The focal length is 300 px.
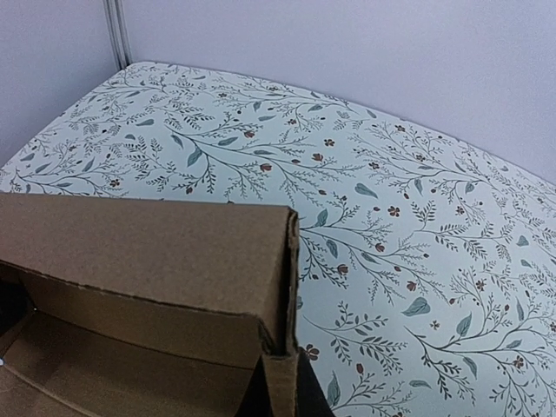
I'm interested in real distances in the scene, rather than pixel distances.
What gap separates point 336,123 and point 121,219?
0.425 meters

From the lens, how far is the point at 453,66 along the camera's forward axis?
386 mm

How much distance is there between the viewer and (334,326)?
256mm

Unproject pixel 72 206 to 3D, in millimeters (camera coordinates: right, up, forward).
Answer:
(-72, 0, 87)

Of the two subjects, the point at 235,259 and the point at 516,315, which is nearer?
the point at 235,259

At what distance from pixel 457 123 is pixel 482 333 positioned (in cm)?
36.6

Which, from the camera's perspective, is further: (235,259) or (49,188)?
(49,188)

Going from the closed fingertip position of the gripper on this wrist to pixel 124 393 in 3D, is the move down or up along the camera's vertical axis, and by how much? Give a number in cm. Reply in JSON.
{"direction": "down", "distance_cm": 3.9}

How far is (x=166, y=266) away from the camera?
6.1cm

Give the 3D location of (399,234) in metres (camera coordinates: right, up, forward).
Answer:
(0.140, -0.032, 0.326)

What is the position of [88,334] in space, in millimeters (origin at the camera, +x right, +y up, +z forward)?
(-108, -73, 133)

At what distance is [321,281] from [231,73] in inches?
17.99

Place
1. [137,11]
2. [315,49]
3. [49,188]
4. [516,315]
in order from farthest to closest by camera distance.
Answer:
[137,11] → [315,49] → [49,188] → [516,315]

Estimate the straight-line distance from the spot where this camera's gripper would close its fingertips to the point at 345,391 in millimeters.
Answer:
172

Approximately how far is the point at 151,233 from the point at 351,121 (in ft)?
1.465

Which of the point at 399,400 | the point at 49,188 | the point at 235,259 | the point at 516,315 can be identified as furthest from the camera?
the point at 49,188

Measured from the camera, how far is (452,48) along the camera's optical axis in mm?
366

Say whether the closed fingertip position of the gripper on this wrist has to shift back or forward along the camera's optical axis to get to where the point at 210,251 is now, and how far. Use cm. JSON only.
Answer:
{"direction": "back", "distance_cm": 2.6}

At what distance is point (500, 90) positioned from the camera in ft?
1.221

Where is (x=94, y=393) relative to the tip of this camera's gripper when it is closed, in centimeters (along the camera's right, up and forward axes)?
(-9.5, -4.2, 1.6)

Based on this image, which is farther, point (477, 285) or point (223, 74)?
point (223, 74)

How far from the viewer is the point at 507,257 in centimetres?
31.0

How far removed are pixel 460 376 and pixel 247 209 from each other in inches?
11.19

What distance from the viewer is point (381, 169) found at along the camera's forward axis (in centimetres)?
39.4

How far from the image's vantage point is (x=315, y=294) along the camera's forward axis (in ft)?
0.902

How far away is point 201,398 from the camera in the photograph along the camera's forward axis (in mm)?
113

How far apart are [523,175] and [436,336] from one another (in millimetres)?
399
